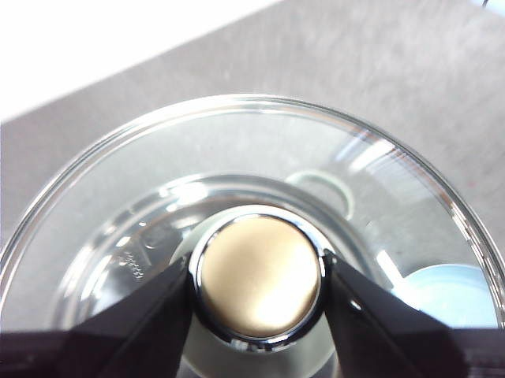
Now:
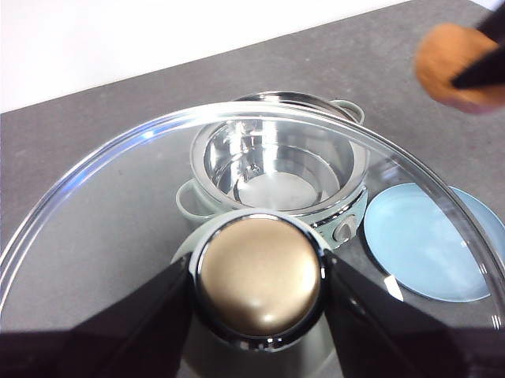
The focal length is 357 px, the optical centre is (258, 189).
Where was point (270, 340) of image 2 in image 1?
moved
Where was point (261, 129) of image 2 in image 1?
hidden
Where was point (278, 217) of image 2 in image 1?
moved
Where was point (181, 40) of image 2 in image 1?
[29, 73]
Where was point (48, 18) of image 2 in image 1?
out of view
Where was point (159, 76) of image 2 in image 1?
[6, 134]
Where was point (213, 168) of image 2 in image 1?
hidden
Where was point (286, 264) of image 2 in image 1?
moved
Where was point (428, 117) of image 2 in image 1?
hidden
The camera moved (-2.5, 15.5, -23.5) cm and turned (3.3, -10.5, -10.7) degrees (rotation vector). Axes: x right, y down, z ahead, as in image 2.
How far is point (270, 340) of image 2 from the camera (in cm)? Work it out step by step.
Match in image 1: it moved, so can't triangulate
Depth by eye ≈ 9.9 cm
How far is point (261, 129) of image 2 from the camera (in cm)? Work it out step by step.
Match in image 1: hidden, so can't triangulate
Depth by eye ≈ 53.0 cm
